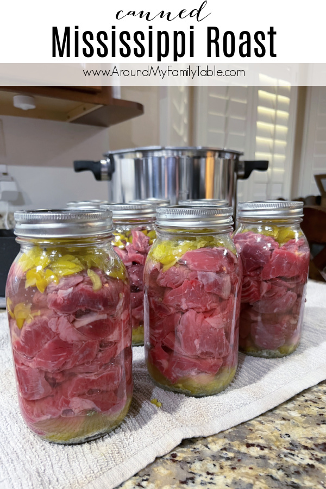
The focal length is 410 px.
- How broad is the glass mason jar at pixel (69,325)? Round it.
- 0.10 m
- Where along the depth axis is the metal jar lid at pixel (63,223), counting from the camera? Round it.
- I'd say 0.31 m.
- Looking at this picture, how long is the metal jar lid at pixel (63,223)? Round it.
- That's around 0.08 m.
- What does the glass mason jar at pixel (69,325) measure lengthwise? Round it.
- Best guess, 0.19 m.
